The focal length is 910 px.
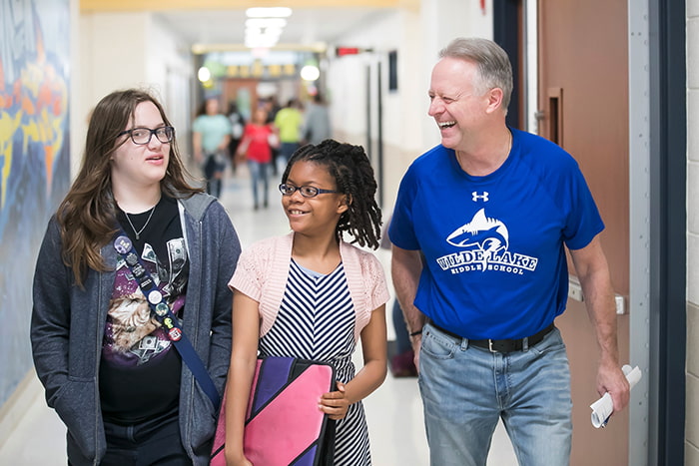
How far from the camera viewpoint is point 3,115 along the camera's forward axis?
4.50m

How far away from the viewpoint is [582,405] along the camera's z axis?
359 cm

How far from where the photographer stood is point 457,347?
2312 mm

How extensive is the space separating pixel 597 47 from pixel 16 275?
324 centimetres

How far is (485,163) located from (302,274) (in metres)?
0.54

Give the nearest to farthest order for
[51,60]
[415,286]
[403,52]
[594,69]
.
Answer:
1. [415,286]
2. [594,69]
3. [51,60]
4. [403,52]

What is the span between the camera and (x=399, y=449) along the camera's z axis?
173 inches

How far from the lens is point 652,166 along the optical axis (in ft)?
9.38

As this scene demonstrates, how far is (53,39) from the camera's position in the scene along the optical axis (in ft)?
19.5

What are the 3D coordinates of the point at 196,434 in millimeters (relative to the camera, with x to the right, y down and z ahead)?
(-370, 487, 2189)

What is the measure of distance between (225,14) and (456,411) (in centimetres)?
1460

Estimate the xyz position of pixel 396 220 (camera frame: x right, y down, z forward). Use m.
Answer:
(0.13, -0.04, 2.51)

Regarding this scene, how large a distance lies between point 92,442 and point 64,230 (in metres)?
0.51

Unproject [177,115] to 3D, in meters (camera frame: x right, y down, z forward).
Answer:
(-3.92, -2.68, 20.66)

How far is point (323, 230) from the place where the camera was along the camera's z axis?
2252 mm

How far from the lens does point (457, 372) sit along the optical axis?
232cm

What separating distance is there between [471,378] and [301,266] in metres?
0.52

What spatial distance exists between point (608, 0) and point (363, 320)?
1627 millimetres

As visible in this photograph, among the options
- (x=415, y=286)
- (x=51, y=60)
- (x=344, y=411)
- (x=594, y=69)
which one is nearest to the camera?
(x=344, y=411)

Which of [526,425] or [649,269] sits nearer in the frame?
[526,425]

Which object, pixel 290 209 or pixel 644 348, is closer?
pixel 290 209

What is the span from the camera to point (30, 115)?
516cm

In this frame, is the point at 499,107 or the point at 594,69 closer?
the point at 499,107
